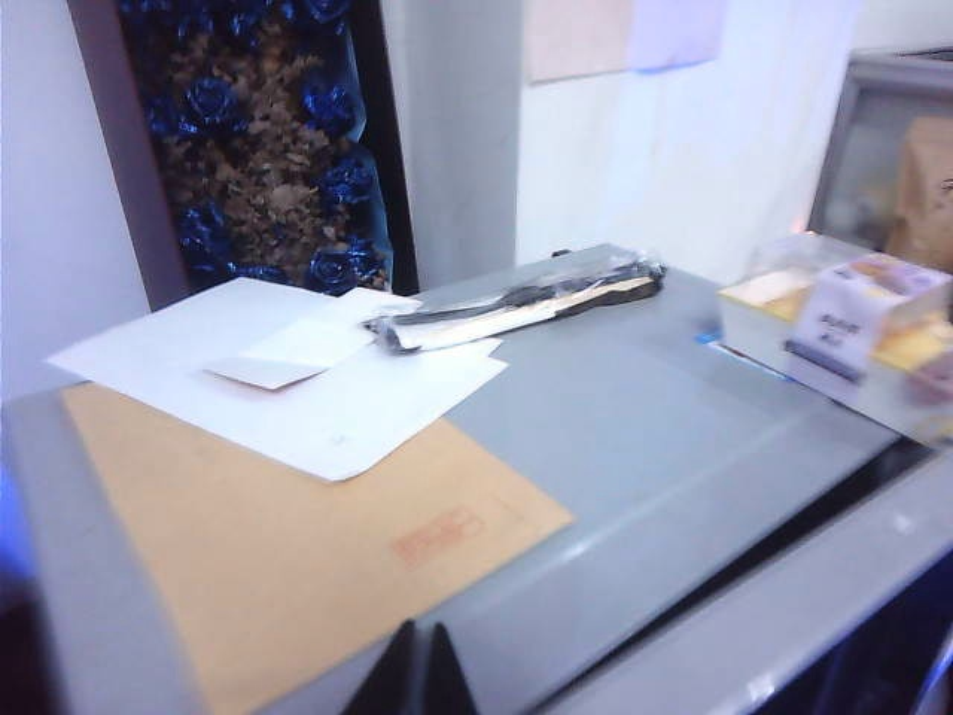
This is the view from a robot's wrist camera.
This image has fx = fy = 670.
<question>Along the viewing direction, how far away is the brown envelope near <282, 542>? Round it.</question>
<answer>Around 26 centimetres</answer>
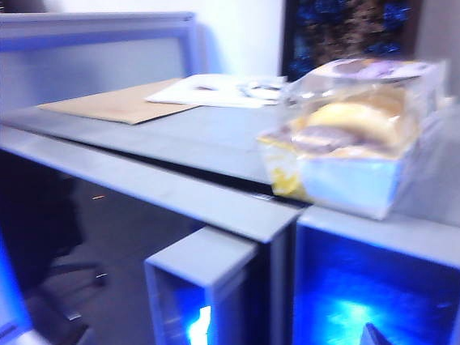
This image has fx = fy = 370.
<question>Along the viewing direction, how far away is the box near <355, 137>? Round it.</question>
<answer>Around 17 centimetres</answer>
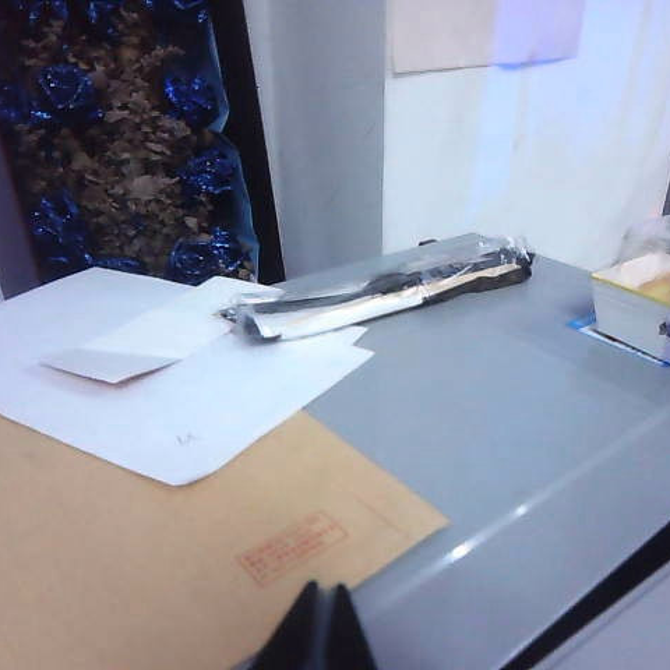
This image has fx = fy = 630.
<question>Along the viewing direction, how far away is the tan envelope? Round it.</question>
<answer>Around 22 centimetres</answer>
